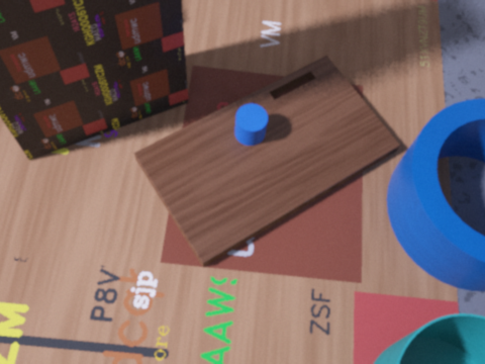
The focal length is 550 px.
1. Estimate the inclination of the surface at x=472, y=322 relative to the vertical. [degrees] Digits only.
2
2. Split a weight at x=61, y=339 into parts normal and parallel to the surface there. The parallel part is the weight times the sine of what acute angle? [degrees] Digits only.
0
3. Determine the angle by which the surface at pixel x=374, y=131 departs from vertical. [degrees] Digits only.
90
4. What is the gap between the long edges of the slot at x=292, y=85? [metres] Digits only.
0.007
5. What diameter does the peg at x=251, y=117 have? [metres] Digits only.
0.019
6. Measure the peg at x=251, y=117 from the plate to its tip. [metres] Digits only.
0.018
